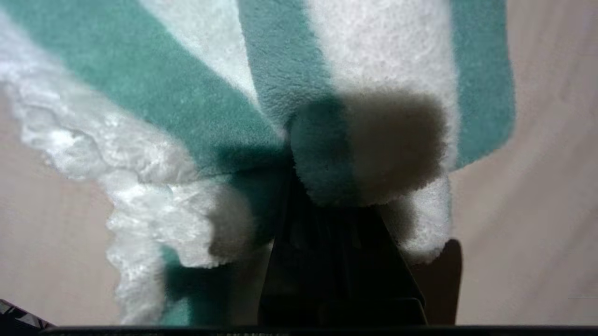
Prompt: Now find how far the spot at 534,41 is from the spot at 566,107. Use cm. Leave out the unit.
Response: 3.3

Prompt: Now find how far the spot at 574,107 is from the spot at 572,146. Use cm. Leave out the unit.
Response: 1.8

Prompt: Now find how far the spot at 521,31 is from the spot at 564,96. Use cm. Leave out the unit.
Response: 3.5

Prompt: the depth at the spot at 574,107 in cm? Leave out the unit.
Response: 13.5

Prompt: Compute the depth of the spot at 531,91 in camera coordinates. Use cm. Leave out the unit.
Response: 13.5

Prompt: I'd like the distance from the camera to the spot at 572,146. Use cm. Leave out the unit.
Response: 13.6

